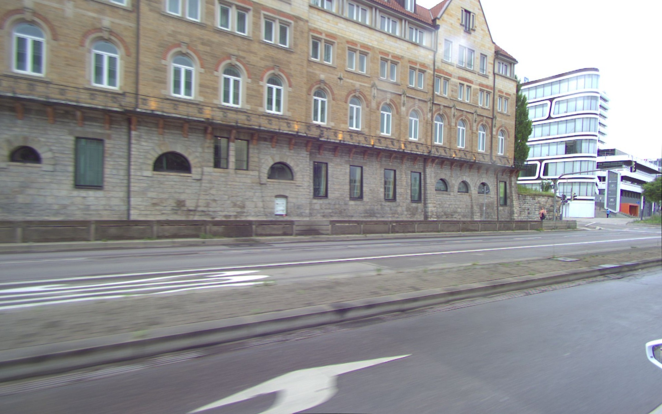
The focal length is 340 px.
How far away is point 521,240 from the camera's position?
18.0m

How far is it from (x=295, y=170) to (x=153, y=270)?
13.8 m

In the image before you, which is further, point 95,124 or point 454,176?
point 454,176

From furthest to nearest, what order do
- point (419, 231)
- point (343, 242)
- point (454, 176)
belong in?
point (454, 176) → point (419, 231) → point (343, 242)

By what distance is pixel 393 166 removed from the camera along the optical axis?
85.3ft

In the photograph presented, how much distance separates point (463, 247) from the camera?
14151 millimetres

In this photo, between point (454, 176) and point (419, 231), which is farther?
point (454, 176)

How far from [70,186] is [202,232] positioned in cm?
682

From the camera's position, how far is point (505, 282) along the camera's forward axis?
6783 millimetres

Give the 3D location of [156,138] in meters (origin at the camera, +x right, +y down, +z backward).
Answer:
(-8.98, -3.45, -17.20)

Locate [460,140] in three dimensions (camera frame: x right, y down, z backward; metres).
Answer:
(11.54, -6.00, -30.83)

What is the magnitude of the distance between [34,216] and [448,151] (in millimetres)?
27678

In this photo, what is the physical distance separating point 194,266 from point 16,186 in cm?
1238

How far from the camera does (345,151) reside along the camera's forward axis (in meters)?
23.8

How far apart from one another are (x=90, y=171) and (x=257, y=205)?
321 inches

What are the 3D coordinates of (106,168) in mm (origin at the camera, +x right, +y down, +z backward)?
(-11084, -1932, -16583)

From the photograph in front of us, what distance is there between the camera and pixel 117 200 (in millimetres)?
16774

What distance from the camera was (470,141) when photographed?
101 ft

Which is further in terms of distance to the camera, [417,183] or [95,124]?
[417,183]

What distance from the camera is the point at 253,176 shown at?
19.6 metres

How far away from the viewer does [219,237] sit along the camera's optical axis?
15.3 metres

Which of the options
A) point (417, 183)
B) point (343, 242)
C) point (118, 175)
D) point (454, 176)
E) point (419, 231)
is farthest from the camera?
point (454, 176)

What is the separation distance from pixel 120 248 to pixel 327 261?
7694mm
